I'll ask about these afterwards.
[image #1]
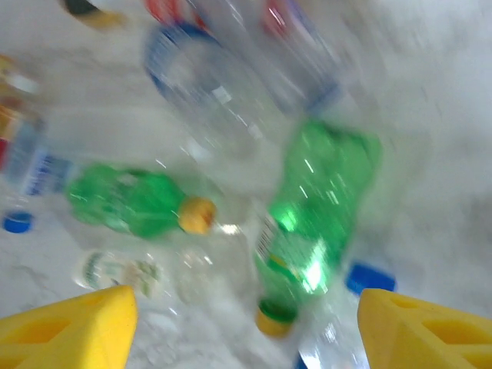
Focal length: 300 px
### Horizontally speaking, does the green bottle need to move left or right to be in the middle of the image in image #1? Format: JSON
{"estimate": "left"}

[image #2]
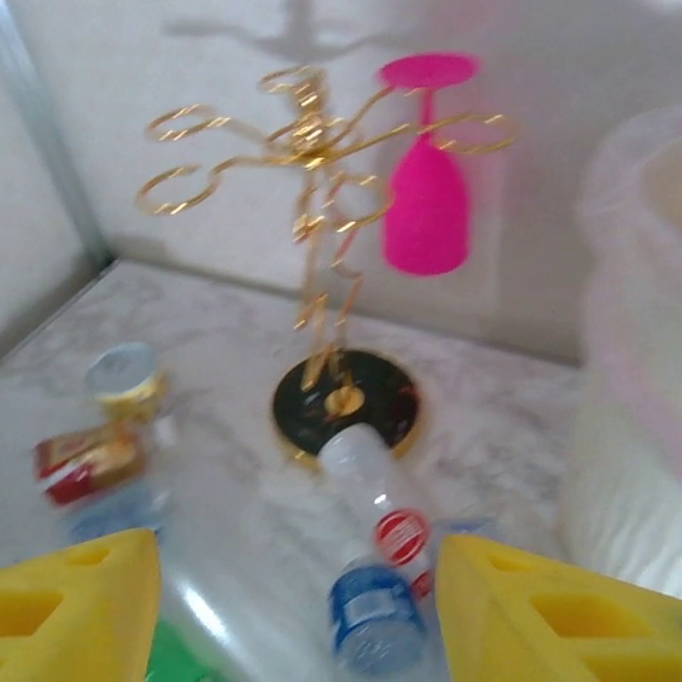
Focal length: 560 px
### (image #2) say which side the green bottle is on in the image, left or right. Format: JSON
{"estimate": "left"}

